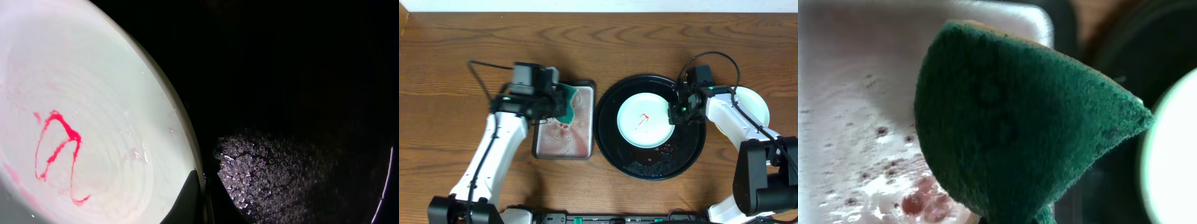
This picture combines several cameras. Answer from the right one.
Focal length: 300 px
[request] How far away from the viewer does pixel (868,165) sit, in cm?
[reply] Roughly 19.0 centimeters
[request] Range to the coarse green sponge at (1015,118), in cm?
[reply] Roughly 7.6 centimeters
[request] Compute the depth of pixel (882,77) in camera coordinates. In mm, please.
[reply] Roughly 193 millimeters
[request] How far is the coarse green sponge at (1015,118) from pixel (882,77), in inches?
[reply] Roughly 5.6 inches
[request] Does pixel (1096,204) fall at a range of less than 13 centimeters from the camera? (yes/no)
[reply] No
